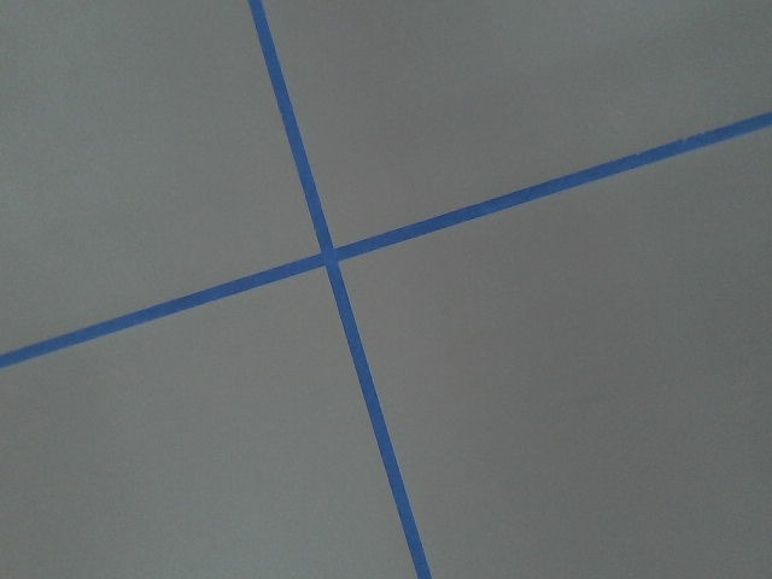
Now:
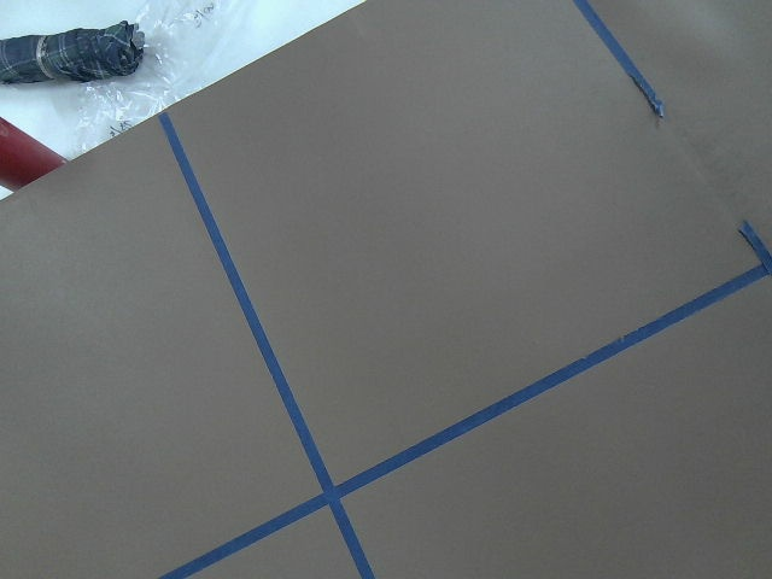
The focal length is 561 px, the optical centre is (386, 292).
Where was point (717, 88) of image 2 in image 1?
out of view
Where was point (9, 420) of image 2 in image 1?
out of view
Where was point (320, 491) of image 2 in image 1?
[318, 251]
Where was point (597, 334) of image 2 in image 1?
[659, 130]
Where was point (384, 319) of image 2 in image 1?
[420, 72]
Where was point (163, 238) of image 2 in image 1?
out of view
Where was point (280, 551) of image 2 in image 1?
[266, 305]
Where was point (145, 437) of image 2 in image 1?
[128, 163]
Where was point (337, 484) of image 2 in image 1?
[337, 246]
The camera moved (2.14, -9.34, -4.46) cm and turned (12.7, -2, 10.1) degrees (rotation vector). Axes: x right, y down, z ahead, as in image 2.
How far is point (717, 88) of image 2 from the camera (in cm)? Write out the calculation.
Same point in image 1: out of view, so can't triangulate
Estimated depth ≈ 48.6 cm
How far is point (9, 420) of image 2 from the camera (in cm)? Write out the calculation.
Same point in image 1: out of view, so can't triangulate
Estimated depth ≈ 50.5 cm
